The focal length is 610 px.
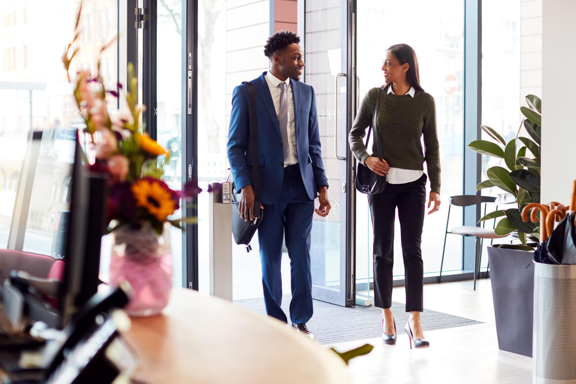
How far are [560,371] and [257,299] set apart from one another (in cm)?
248

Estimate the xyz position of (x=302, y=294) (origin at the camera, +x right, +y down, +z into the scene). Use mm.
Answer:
(77, 561, 3318)

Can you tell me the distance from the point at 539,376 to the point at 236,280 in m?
3.27

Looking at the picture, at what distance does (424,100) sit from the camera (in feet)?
11.0

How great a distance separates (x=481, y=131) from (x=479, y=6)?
1.19m

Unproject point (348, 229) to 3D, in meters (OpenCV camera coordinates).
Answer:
(0.44, 0.27, 4.42)

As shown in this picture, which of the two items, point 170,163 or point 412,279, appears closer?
point 412,279

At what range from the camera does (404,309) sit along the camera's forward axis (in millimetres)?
4391

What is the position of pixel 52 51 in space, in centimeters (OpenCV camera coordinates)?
(-147, -88, 378)

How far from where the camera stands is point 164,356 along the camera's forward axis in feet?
2.28

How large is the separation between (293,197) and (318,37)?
1.89 metres

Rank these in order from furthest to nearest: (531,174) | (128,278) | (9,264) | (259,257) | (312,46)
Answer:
(259,257) → (312,46) → (531,174) → (128,278) → (9,264)

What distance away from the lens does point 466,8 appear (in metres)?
5.86

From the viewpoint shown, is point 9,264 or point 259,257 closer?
point 9,264

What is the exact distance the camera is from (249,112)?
10.6 feet

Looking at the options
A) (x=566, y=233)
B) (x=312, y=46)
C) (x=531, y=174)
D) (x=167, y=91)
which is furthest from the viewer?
(x=312, y=46)

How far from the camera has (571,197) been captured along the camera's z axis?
2721mm

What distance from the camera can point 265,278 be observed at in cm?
327

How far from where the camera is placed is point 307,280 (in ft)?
10.9

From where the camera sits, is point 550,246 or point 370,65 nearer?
point 550,246

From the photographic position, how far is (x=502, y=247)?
3.34m

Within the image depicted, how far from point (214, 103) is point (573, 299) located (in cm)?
547

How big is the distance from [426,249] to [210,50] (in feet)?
11.0
